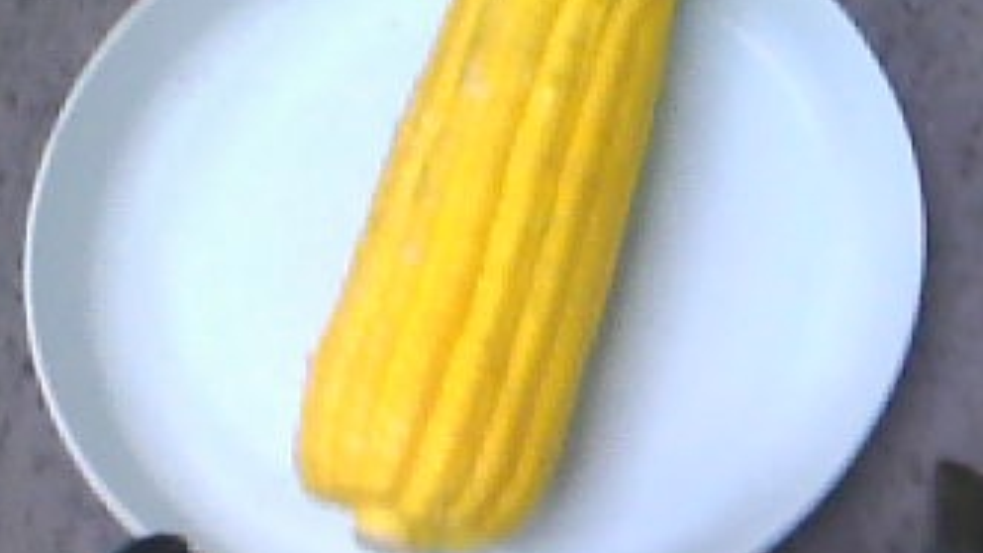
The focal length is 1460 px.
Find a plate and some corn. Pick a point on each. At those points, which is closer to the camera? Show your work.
Plate: pixel (218, 138), depth ≈ 33.3 cm
Corn: pixel (455, 346), depth ≈ 26.5 cm
Compare the depths: 26.5 < 33.3
Closer: corn
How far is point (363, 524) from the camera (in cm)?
26.7
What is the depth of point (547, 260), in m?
0.274
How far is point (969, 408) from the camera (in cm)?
30.3
